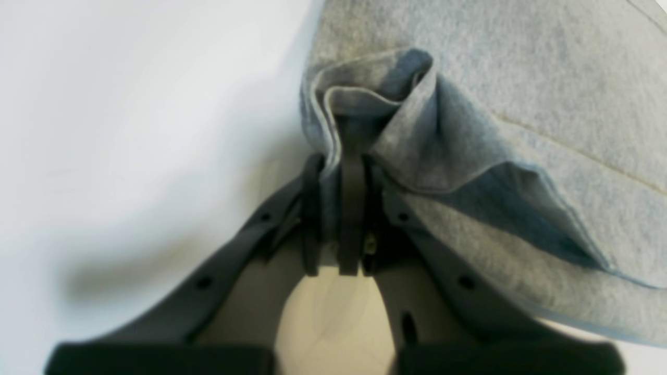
Estimate the distance between the camera and the spot located at 365,109. Answer in centimetres.
=> 12.7
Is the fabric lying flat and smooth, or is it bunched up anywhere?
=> It is bunched up and folded over near the gripper's tips.
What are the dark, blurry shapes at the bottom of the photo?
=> They are the fingers of the gripper.
Tell me if the spot at 402,328 is farther away than the spot at 64,104.
=> no
Checking: how far is the spot at 369,232 from my camera right now? Answer in centimetres.
=> 10.0
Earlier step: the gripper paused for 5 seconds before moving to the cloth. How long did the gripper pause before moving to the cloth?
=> 5 seconds
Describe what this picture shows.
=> A black gripper is at the edge of a piece of grey fabric with a stitched seam, lying on a pale surface.
Camera distance of the spot at 252,314? Answer in centimetres.
=> 7.0
